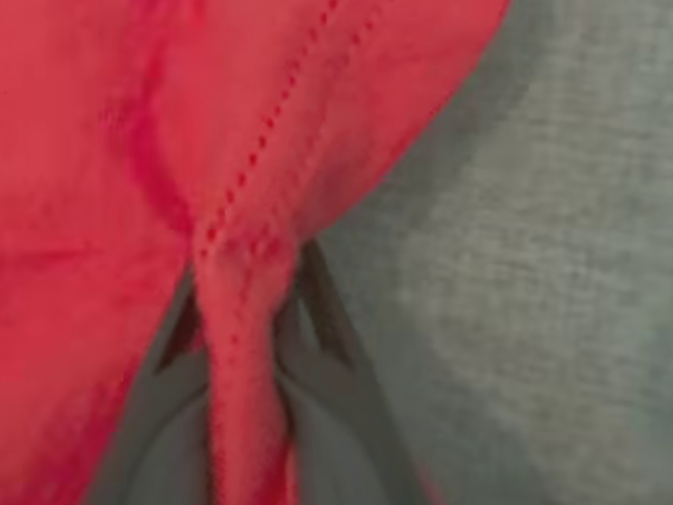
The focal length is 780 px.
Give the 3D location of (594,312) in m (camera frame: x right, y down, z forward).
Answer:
(0.031, 0.007, 0.102)

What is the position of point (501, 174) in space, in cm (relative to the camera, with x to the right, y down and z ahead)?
(2.1, -1.0, 10.7)

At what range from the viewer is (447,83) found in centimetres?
10.3

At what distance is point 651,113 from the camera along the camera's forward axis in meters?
0.103

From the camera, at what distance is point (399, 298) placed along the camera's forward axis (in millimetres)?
109

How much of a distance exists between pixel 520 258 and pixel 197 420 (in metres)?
0.050

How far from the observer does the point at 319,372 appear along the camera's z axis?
78mm

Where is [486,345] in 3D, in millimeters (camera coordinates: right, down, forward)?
(19, 12, 105)

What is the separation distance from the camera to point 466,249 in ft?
0.351

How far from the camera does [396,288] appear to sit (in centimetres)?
10.9

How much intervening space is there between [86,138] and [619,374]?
0.076 m

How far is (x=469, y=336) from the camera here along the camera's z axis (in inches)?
4.15

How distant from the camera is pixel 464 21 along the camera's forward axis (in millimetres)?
100

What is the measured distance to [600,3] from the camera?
106mm

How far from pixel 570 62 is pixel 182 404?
68mm
